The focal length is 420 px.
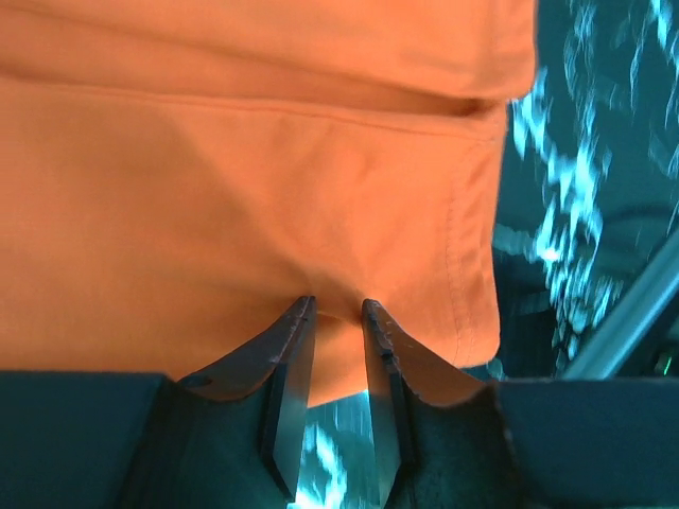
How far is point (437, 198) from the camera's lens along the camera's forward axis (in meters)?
0.17

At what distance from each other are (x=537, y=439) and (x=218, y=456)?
40 millimetres

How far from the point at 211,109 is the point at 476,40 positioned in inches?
4.27

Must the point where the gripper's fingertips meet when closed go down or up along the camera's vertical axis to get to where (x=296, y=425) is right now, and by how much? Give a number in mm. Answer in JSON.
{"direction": "down", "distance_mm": 26}

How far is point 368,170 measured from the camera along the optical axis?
0.15 m

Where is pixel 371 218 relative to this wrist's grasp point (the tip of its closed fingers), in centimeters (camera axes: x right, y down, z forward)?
(1.3, -3.4, 0.7)

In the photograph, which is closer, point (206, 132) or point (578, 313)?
point (206, 132)

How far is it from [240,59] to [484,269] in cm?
13.0

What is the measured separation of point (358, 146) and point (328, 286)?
51 mm

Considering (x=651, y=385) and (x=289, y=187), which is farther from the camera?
(x=289, y=187)

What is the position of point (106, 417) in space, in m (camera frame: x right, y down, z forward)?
(-0.019, 0.013, 0.033)

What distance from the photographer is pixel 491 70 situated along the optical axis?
16.8cm

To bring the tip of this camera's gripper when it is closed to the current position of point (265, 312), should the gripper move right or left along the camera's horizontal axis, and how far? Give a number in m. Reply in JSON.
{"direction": "left", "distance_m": 0.025}

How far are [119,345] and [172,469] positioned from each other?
10.3 cm

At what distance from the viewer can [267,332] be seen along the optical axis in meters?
0.11

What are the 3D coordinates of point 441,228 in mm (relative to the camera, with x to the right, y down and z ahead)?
(42, -12, 172)

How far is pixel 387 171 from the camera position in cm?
15.5

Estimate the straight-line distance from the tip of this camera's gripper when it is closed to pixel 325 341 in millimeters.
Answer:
15

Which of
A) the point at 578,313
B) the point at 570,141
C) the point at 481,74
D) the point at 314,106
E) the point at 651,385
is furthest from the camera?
the point at 578,313

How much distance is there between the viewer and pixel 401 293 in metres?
0.17

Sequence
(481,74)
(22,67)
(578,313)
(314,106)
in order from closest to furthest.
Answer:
(22,67) → (314,106) → (481,74) → (578,313)

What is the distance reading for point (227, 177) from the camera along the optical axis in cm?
13.1

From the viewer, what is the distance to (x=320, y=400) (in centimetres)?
15.8

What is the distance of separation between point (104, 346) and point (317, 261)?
7.3 cm

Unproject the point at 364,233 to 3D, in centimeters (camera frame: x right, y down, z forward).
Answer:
(0.9, -0.9, 15.5)

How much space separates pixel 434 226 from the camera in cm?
17.1

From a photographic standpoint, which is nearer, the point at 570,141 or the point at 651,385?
the point at 651,385
